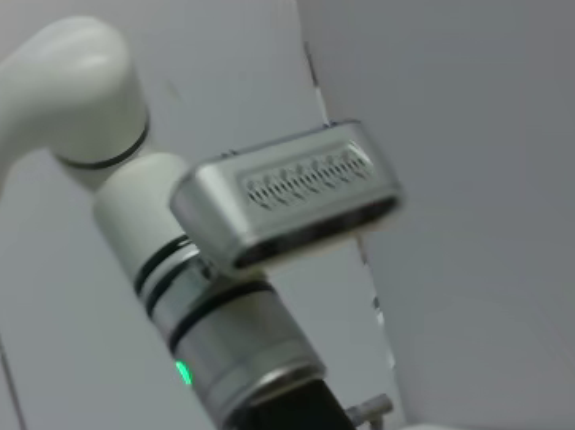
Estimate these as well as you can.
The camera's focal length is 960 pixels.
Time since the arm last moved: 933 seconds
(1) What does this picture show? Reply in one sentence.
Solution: It shows part of a white and silver robot arm with a silver camera-like device mounted on it, in front of plain grey walls.
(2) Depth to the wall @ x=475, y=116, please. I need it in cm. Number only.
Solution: 87
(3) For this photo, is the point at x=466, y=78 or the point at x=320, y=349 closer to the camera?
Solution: point at x=466, y=78
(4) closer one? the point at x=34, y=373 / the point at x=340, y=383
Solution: point at x=34, y=373
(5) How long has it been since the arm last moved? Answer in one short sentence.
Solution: It has been 933 seconds since the arm last moved.
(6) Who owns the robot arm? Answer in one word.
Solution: Unknown
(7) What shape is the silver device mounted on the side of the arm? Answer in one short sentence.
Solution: It is an elongated bar with rounded ends.
